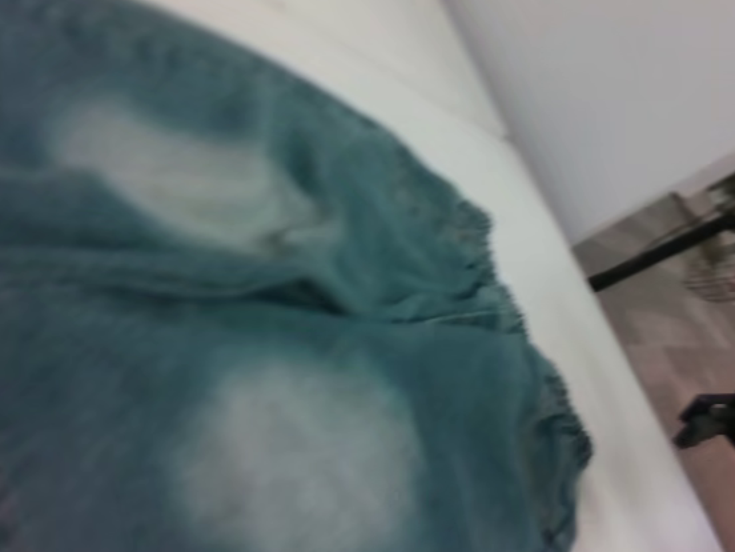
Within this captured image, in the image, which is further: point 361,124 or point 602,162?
point 602,162

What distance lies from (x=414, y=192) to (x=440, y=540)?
27.4cm

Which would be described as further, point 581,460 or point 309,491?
point 581,460

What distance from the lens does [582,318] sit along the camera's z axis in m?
0.863

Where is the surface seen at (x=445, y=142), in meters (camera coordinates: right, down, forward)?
(0.075, -0.128, 0.777)

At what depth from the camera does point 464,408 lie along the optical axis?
1.568 ft

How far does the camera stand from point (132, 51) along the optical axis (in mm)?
395

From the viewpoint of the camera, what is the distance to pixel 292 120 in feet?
1.620

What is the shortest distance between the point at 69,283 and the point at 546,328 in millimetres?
538

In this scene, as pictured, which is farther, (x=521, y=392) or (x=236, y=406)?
(x=521, y=392)

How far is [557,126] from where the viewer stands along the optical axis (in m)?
1.017

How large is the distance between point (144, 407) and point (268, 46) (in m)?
0.336

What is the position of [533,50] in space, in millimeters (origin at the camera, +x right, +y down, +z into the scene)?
(210, -286, 1034)

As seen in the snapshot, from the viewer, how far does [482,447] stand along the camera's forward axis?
1.572 feet

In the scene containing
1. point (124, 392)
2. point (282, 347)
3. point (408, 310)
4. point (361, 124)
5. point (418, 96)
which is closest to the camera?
point (124, 392)

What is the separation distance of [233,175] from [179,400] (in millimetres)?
147

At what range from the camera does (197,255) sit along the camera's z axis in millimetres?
334

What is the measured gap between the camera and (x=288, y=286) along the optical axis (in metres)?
0.368

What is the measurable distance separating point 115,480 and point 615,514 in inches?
19.42

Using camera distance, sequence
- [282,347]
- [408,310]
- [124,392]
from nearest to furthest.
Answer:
[124,392]
[282,347]
[408,310]

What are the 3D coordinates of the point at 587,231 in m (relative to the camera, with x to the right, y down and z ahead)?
(0.270, -0.055, 1.000)

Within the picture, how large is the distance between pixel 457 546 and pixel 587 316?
51.1cm

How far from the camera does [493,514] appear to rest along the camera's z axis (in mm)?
460
